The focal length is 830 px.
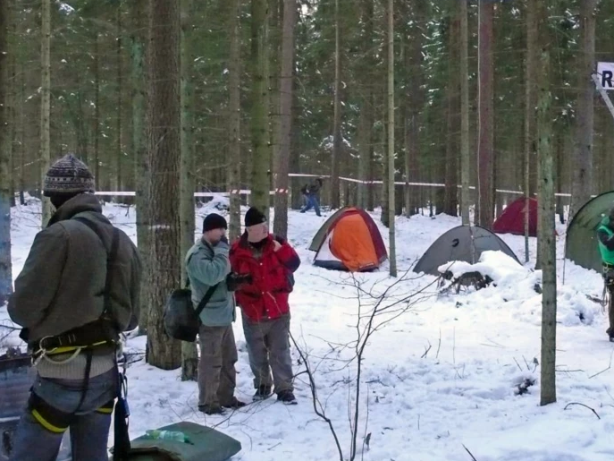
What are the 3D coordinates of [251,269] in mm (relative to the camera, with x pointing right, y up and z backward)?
(-486, -348, -7363)

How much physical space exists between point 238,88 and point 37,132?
2186cm

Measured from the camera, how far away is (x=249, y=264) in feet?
24.2

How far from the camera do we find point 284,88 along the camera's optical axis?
20.2m

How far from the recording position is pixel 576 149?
63.9 feet

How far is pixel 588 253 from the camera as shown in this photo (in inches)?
665

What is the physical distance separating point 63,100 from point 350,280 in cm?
1919

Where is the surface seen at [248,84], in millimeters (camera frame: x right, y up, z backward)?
(-1745, 4343, -24913)

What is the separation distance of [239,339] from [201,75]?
1785 cm

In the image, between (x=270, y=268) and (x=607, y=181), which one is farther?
(x=607, y=181)

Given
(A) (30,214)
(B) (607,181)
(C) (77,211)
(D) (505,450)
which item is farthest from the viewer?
(B) (607,181)

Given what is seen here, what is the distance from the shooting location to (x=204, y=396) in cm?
698

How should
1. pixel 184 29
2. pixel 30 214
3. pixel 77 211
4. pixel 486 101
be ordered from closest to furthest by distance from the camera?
pixel 77 211 < pixel 184 29 < pixel 486 101 < pixel 30 214

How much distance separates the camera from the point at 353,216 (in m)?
18.7

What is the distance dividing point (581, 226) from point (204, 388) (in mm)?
12217

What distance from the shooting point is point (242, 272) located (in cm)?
736

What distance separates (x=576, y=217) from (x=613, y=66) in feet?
10.7

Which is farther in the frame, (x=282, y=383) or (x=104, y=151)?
(x=104, y=151)

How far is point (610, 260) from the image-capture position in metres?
10.4

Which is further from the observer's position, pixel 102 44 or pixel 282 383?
pixel 102 44

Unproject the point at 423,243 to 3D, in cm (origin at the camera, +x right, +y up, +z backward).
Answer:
(317, -37, -2247)

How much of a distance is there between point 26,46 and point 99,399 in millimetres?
22259

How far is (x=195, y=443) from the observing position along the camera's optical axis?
5.37 m
